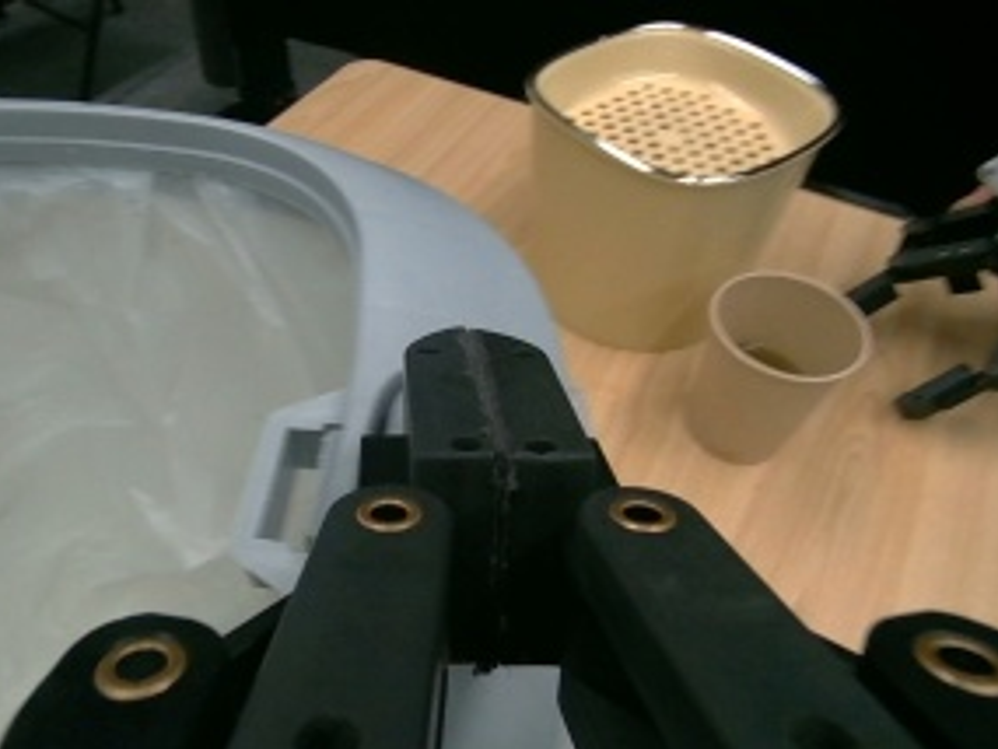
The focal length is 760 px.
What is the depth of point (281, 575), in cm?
9.5
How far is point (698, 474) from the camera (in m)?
0.408
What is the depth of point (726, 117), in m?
0.433
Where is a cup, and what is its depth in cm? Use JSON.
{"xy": [786, 348], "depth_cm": 40.6}
